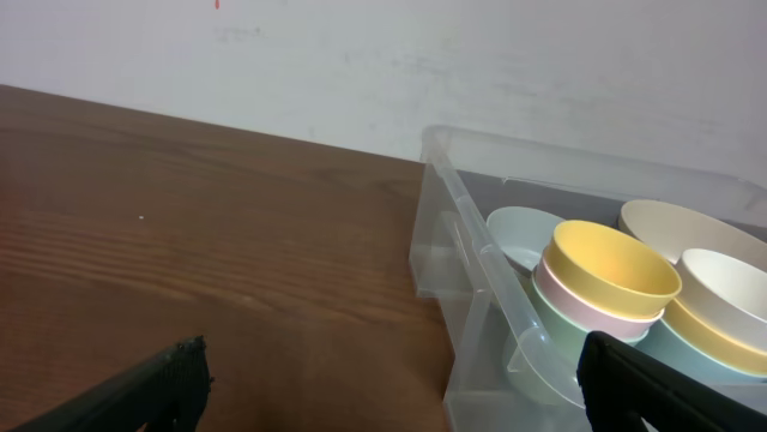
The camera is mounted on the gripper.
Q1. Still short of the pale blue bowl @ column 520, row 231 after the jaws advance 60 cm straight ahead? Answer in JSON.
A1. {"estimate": false}

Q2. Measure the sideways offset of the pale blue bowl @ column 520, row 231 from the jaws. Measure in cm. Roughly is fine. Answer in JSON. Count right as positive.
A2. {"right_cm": 14}

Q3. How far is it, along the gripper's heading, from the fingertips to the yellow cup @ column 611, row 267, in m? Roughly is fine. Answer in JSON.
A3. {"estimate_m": 0.14}

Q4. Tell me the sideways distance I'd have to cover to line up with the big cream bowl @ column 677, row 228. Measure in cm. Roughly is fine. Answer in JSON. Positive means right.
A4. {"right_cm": 31}

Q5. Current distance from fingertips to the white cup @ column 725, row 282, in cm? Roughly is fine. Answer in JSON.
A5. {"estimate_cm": 27}

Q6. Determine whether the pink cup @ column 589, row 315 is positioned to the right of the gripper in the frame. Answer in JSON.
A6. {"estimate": true}

